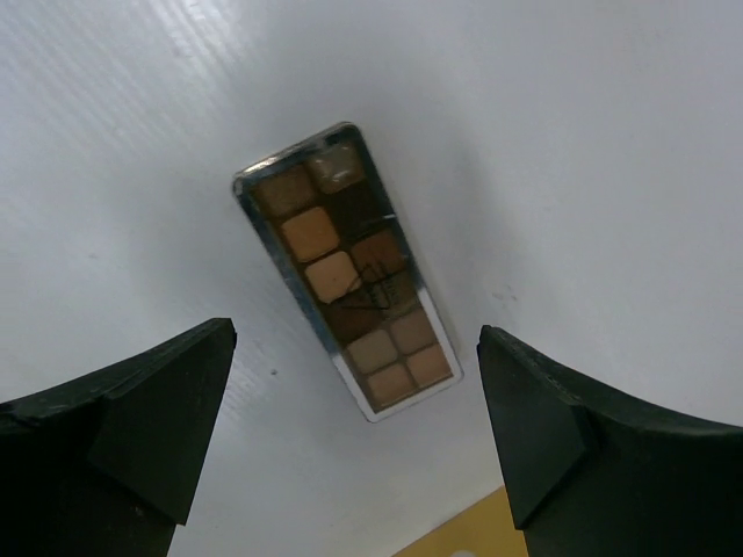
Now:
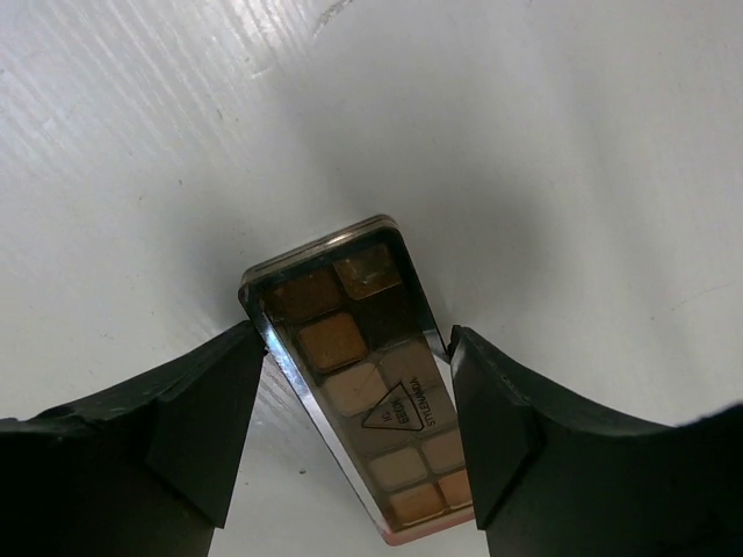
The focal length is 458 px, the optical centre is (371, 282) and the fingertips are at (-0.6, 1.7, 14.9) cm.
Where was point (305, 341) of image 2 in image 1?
[288, 234]
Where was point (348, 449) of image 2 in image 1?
[331, 335]
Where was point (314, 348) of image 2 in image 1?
[295, 240]
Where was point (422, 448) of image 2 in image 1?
[390, 330]
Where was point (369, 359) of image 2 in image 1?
[342, 247]
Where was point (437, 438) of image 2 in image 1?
[403, 319]
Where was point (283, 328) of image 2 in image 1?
[270, 221]
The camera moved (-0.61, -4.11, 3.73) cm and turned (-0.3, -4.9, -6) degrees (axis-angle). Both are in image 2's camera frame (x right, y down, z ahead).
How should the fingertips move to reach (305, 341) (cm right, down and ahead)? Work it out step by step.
Same point in image 1: (288, 234)
Lens distortion: small
Without the rotation = (288, 234) rotated by (0.3, 4.9, 6) degrees = (333, 226)
Shift in y = 226 - 341 = -115 px
Pixels from centre = 226 - 282 = -56 px
Depth = (focal length * move down - pixels from centre * move ahead) / shift = (458 * (-4.11) - (-56) * 3.73) / (-115) = (-1882.38 - (-208.88)) / (-115) = -1673.5 / (-115) = 14.6 cm
Right of the camera = (x - centre x) * depth / focal length = (305 - 371) * 14.6 / 458 = -2.1 cm
Down from the camera = (y - centre y) * depth / focal length = (341 - 282) * 14.6 / 458 = 1.9 cm
From the fingertips = (right, down, depth) - fingertips = (-2.1, 1.9, 14.6) - (-0.6, 1.7, 14.9) = (-1.5, 0.2, -0.3) cm
Between the fingers? yes
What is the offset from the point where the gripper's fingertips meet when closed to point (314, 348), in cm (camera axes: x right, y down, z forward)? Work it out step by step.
Same point in image 1: (295, 240)
Lens distortion: small
Without the rotation = (295, 240) rotated by (0.3, 4.9, 6) degrees = (340, 232)
Shift in y = 232 - 348 = -116 px
Pixels from centre = 232 - 282 = -50 px
Depth = (focal length * move down - pixels from centre * move ahead) / shift = (458 * (-4.11) - (-50) * 3.73) / (-116) = (-1882.38 - (-186.5)) / (-116) = -1695.88 / (-116) = 14.6 cm
Right of the camera = (x - centre x) * depth / focal length = (314 - 371) * 14.6 / 458 = -1.8 cm
Down from the camera = (y - centre y) * depth / focal length = (348 - 282) * 14.6 / 458 = 2.1 cm
From the fingertips = (right, down, depth) - fingertips = (-1.8, 2.1, 14.6) - (-0.6, 1.7, 14.9) = (-1.2, 0.4, -0.3) cm
Between the fingers? yes
